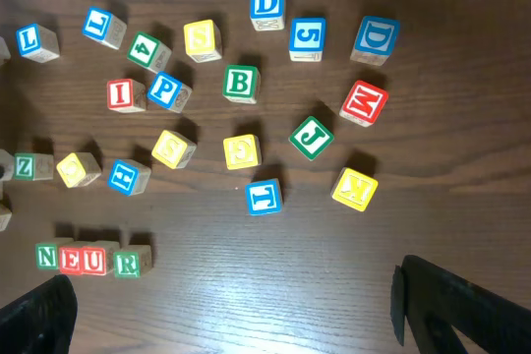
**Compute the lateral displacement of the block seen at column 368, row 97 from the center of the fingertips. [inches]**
4.8 inches to the right, approximately.

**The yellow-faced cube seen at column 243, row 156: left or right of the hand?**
It's right for the yellow-faced cube seen at column 243, row 156.

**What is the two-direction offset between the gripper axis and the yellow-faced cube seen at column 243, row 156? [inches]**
Shift 0.6 inches to the right and 1.6 inches down.

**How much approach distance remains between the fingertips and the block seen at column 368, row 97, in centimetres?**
20.7 centimetres ahead.

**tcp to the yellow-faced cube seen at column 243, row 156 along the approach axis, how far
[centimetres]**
Still 21.4 centimetres.

